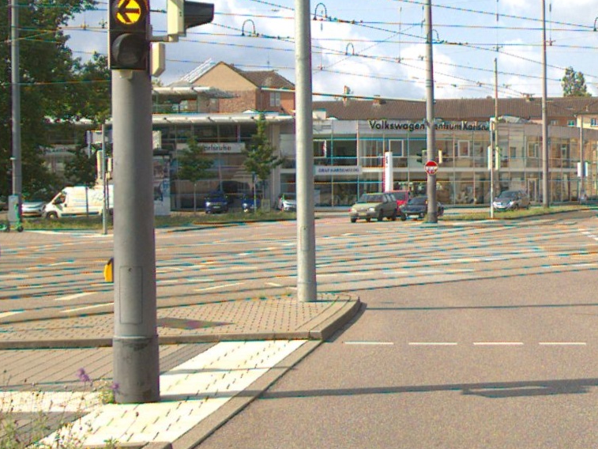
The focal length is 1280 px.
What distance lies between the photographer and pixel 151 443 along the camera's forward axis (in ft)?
24.7

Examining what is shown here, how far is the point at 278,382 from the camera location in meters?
10.7

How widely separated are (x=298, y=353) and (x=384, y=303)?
19.0 feet

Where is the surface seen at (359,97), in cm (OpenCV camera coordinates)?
(276, -560, 5901)

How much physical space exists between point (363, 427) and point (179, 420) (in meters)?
1.28

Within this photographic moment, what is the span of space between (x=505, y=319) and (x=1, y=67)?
5873cm

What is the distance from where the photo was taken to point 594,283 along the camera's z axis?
21.2 metres

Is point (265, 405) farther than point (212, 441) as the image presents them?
Yes

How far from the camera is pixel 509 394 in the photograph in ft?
32.5

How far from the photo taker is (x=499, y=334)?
46.6 feet

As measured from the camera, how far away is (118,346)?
1346 cm

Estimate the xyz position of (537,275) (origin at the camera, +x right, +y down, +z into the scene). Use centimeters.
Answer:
(435, 89, 2304)

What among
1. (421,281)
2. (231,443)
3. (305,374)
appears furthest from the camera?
(421,281)

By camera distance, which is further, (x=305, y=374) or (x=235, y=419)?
(x=305, y=374)

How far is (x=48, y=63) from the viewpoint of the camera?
77.4 m

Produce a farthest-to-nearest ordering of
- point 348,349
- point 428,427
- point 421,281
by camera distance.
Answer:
point 421,281, point 348,349, point 428,427

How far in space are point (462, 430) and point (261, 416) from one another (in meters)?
1.47

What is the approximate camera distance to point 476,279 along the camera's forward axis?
22.1m

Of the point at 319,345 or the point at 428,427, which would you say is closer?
the point at 428,427

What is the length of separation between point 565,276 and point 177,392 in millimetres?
13905

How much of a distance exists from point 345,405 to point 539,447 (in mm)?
2033

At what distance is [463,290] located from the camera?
1994 cm

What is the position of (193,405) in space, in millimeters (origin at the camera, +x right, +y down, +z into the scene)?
(-755, 1264, 9546)
